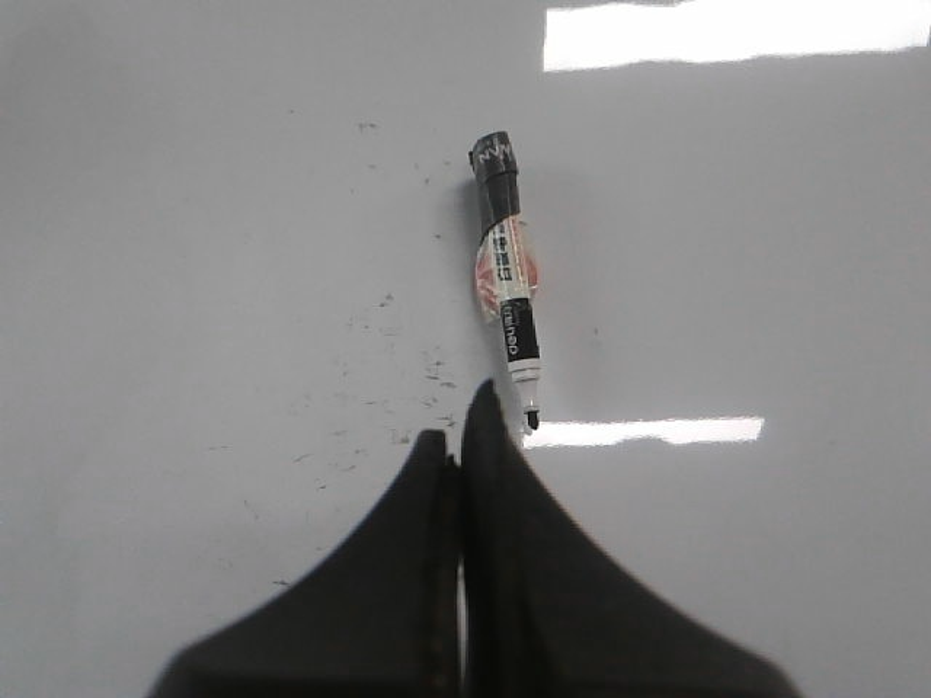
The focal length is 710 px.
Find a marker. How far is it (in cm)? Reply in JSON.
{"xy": [505, 265], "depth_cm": 32.2}
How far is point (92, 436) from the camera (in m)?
0.34
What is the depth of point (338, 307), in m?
0.34
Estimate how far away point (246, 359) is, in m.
0.34
